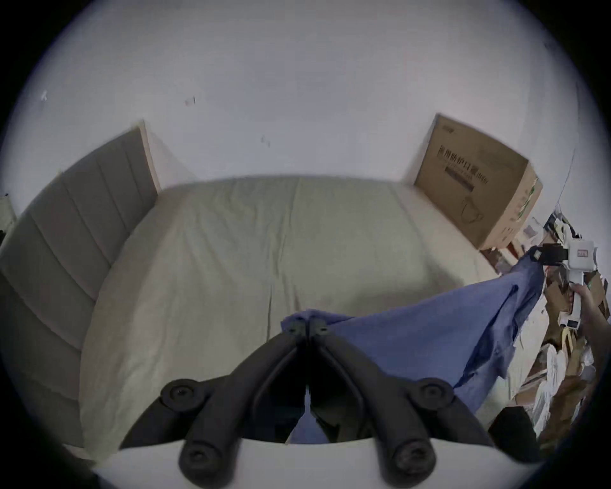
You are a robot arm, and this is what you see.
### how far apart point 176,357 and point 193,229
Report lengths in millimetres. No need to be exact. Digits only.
399

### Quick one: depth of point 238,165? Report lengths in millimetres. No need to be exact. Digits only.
771

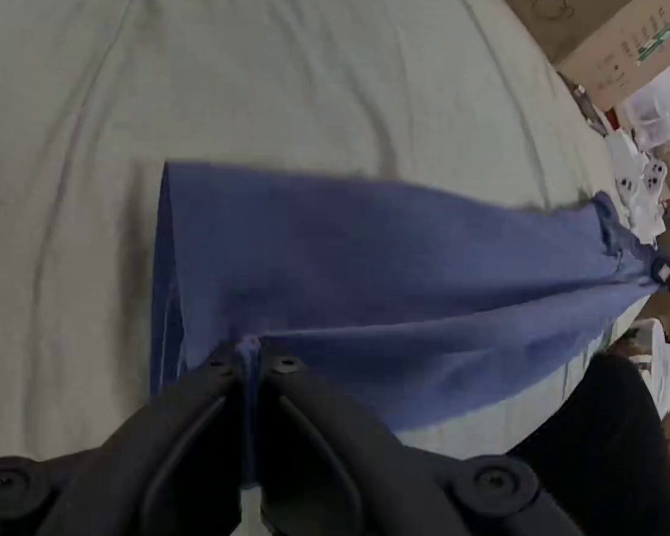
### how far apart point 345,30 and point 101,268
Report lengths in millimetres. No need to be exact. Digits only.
291

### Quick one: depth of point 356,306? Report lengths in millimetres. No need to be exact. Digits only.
185

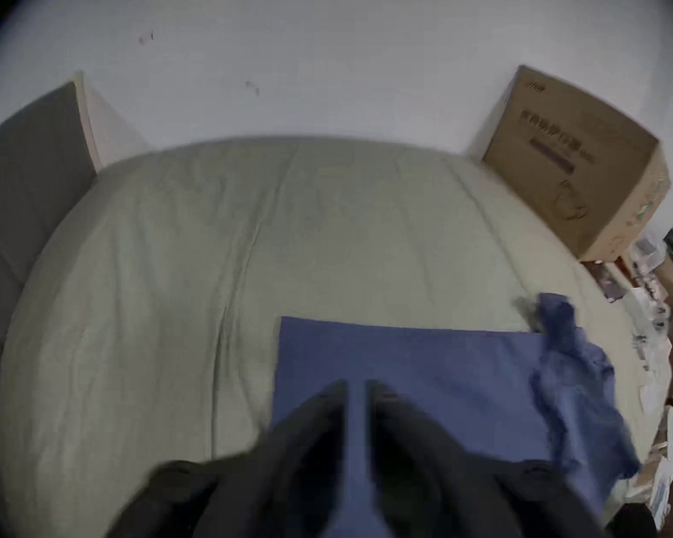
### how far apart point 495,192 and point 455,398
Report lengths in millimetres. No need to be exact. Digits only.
677

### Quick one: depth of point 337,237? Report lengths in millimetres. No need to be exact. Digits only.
379

